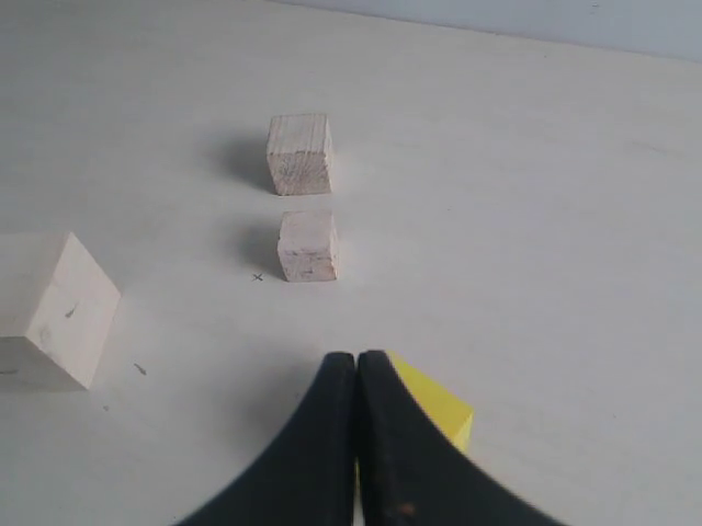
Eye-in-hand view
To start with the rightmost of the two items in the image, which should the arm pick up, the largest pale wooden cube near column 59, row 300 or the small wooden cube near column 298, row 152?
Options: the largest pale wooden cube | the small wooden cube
the small wooden cube
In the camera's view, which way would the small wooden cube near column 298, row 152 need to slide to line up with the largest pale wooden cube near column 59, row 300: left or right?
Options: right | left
left
